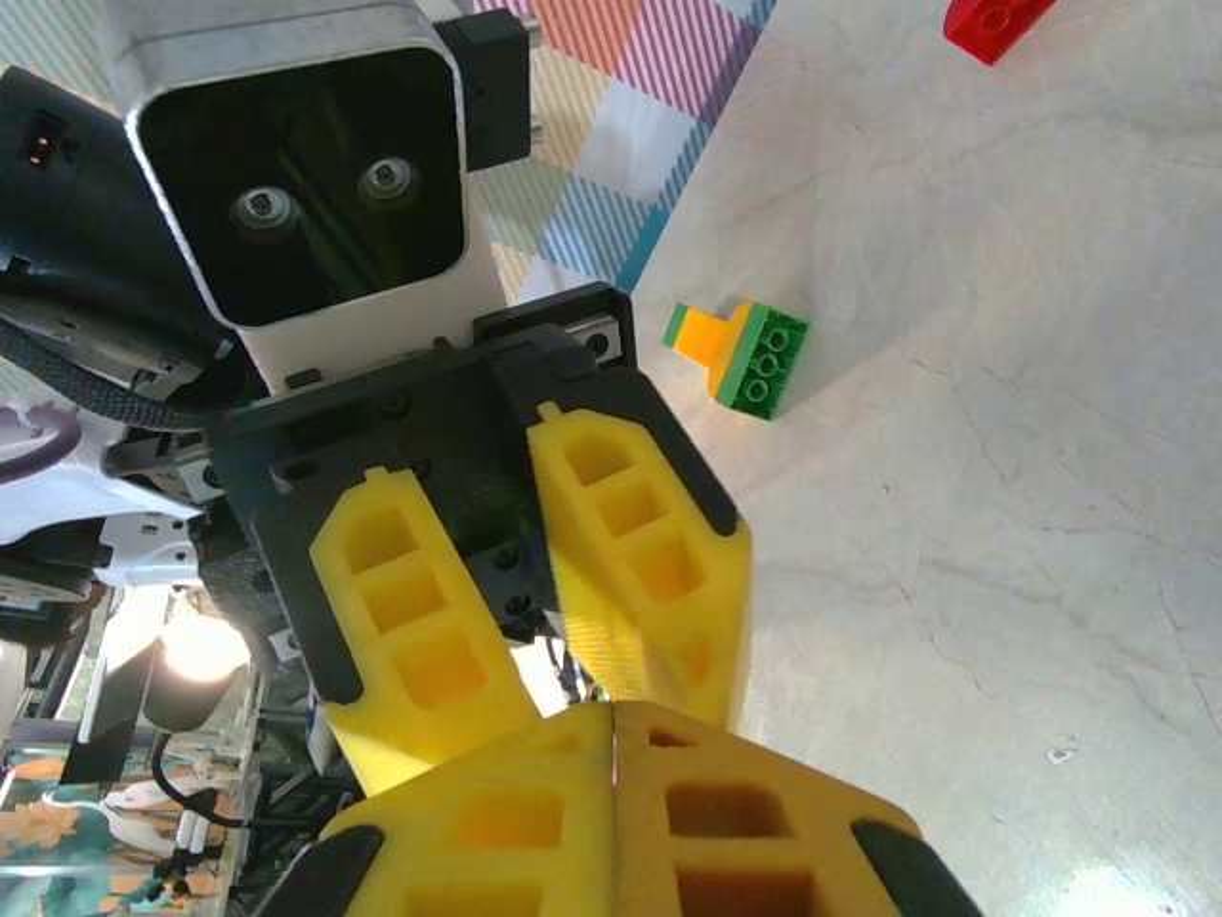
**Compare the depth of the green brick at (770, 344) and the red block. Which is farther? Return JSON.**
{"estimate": "green brick"}

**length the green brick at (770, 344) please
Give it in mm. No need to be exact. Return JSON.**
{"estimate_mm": 63}

